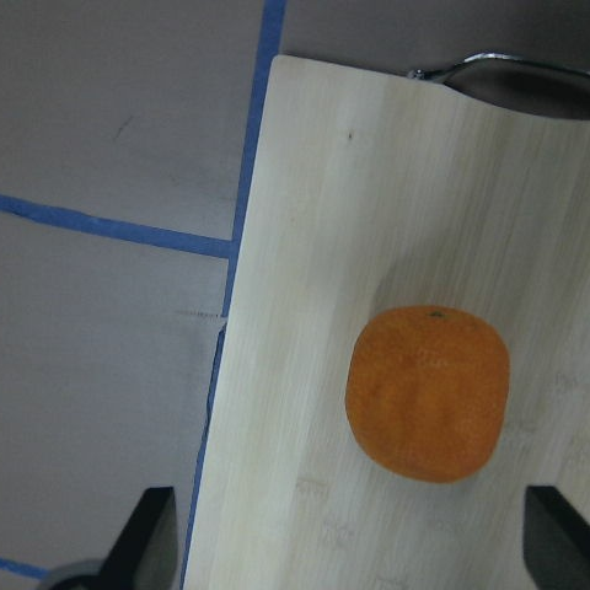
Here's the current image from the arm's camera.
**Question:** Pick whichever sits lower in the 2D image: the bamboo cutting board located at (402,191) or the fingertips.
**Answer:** the fingertips

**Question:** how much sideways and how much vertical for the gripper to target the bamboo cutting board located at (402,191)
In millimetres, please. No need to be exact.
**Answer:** 36 mm right / 95 mm up

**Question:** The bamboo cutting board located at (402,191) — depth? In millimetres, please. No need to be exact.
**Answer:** 276 mm

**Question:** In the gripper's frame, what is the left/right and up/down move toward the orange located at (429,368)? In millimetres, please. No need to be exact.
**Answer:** 39 mm right / 21 mm up

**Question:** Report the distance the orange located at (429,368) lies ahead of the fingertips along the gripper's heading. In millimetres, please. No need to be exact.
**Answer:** 72 mm

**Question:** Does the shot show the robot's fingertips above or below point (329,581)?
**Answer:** above

